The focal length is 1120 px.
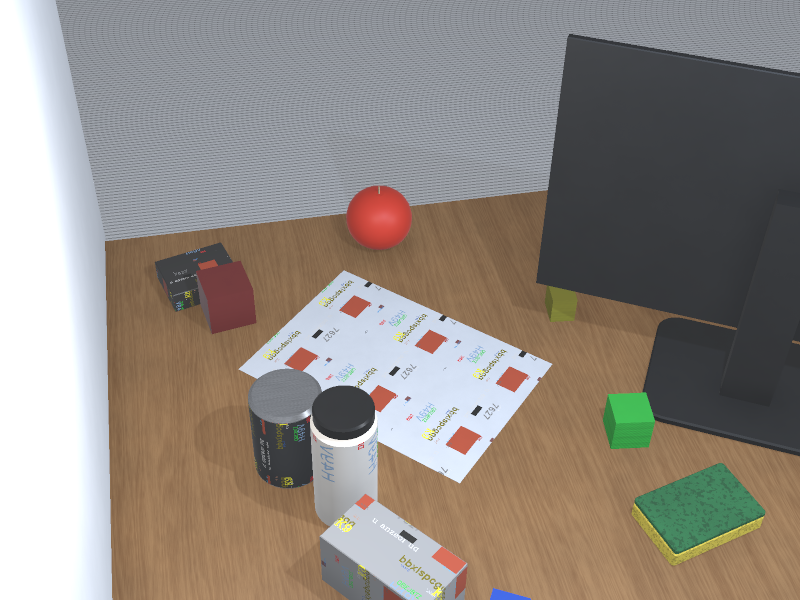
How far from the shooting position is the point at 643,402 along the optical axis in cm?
120.9

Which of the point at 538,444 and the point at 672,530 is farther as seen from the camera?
the point at 538,444

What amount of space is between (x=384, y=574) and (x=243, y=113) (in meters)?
1.946

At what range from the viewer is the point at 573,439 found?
4.016 ft

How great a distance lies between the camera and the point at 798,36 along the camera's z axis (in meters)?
3.105

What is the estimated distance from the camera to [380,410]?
1.251m

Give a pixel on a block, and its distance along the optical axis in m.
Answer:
(628, 420), 1.190 m

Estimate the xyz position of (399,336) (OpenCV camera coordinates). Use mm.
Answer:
(-1, 43, 1338)

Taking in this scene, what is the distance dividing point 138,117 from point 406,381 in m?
1.704

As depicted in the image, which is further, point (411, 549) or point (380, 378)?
point (380, 378)

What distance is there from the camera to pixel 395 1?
3.221 m

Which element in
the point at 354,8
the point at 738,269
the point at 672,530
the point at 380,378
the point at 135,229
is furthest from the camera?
the point at 354,8

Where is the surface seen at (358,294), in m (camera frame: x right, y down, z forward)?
(-0.051, -0.007, 1.392)

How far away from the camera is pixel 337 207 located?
2509 mm

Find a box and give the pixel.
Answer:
(184, 273)

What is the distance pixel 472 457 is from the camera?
1203 mm

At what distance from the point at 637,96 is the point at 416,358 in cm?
40.7

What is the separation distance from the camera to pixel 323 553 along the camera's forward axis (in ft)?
3.458

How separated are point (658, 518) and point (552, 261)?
0.304m
